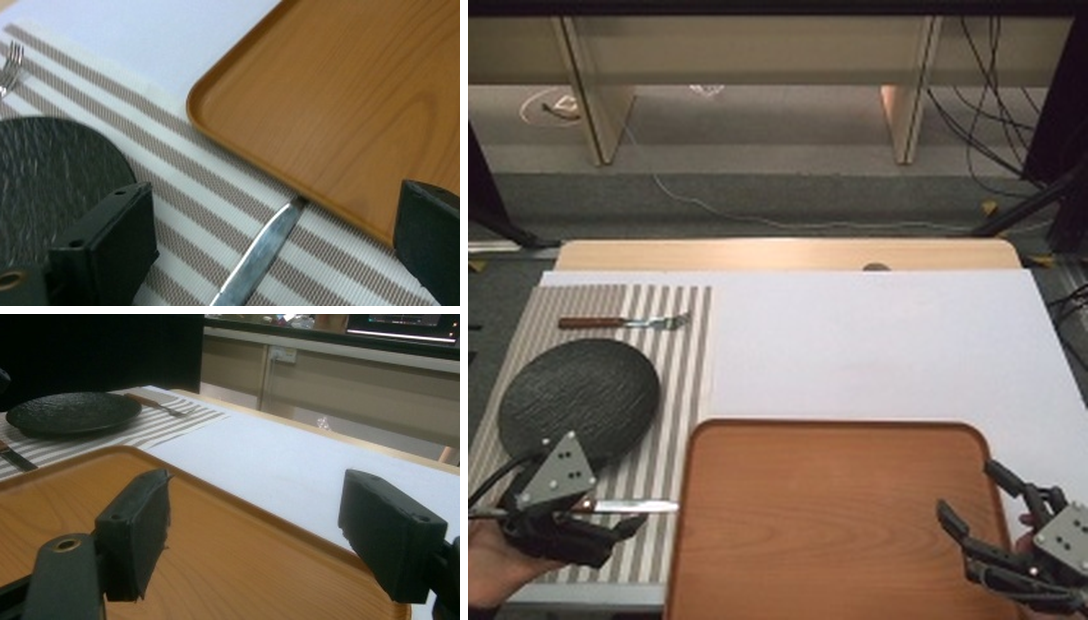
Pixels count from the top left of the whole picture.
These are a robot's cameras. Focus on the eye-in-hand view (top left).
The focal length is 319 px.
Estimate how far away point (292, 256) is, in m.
0.184
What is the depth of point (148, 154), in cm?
23.2
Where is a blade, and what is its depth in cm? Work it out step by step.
Location: (248, 275)
Endpoints: (236, 267), (259, 282)
Size in the image = sqrt((259 - 236)^2 + (282 - 267)^2) = 27 px
Actual size: about 1.6 cm
Depth = focal length * actual size / size in the image = 319 * 1.6 / 27 = 18.9 cm
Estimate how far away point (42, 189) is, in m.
0.217
